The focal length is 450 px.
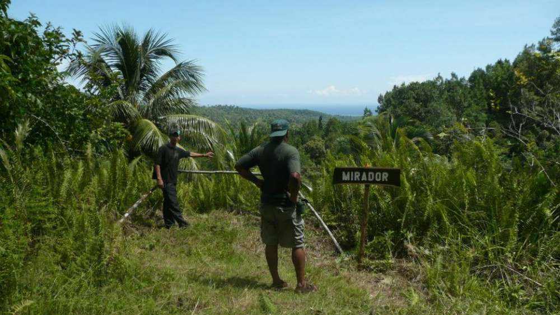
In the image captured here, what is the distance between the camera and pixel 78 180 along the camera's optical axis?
6441 millimetres

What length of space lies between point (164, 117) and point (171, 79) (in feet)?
6.50

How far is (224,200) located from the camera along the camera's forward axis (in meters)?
8.84

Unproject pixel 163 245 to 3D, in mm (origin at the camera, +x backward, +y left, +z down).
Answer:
(-6406, 1678, 1259)

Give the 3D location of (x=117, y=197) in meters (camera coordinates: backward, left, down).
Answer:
(-7.18, 2.61, 0.64)

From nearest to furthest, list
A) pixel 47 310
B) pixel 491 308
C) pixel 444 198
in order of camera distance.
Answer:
1. pixel 47 310
2. pixel 491 308
3. pixel 444 198

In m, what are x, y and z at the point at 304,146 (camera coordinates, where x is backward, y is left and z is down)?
(-57.22, -3.20, -1.47)

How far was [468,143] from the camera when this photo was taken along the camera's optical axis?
23.5 ft

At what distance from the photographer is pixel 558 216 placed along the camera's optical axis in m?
5.60

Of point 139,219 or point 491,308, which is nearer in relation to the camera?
point 491,308

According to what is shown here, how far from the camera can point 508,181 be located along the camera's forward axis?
20.8 feet

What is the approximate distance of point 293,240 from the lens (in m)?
4.70

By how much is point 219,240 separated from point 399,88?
39471 mm

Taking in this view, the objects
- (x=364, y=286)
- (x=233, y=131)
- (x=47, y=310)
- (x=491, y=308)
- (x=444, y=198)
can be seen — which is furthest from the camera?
(x=233, y=131)

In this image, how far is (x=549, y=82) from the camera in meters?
24.0

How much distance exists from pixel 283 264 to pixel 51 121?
4.19 m

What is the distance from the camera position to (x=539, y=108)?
7.23 m

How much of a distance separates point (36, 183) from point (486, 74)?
65.4 meters

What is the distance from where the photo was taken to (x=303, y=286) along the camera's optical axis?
187 inches

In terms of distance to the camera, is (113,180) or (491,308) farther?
(113,180)

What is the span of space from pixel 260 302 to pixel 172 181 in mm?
3449

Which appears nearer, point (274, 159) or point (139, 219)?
point (274, 159)

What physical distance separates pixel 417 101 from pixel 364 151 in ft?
116
